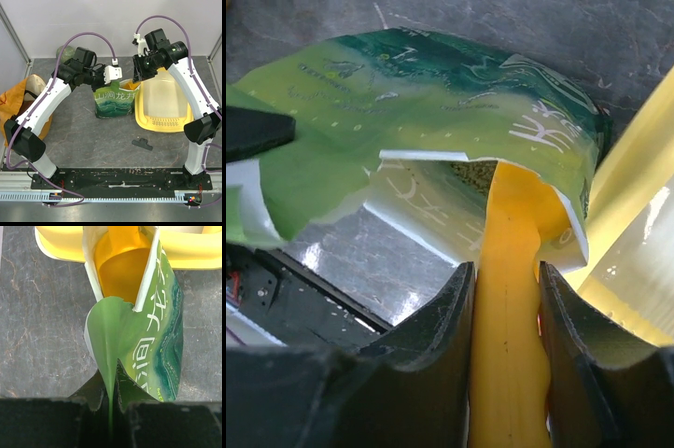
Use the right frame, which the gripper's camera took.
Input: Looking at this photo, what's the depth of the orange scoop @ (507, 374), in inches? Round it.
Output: Approximately 4 inches
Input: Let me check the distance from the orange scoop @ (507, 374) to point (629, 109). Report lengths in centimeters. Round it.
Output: Approximately 32 centimeters
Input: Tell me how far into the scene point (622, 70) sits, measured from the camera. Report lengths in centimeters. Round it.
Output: Approximately 34 centimeters
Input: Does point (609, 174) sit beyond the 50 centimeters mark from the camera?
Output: No
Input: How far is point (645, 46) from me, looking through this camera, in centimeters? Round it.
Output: Approximately 32 centimeters
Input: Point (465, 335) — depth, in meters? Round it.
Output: Approximately 0.10 meters
